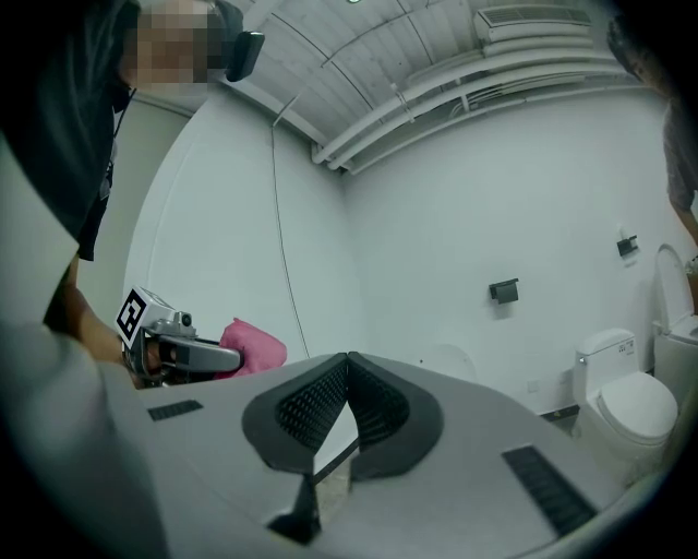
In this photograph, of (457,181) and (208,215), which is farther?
(457,181)

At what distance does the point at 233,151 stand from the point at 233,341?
4.103 ft

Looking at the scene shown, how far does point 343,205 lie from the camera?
1.663 m

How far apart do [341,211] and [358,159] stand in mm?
647

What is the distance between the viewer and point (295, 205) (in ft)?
3.708

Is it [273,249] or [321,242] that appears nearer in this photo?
[273,249]

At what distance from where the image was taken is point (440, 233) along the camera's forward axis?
1.137m

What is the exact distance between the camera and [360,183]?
5.405 feet

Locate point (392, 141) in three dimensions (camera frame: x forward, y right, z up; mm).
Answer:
(1366, 423, 1370)

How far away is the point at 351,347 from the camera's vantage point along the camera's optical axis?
123.9 centimetres

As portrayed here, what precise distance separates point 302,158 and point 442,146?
1.276 meters

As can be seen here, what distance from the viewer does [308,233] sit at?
1172 millimetres

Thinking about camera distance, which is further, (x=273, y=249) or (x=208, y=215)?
(x=273, y=249)

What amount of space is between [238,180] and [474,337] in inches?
71.74

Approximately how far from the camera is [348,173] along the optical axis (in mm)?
1765

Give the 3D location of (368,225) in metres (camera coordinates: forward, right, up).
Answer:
(1.541, 0.172, 0.494)

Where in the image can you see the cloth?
[253,346]

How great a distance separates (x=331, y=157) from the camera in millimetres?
1415
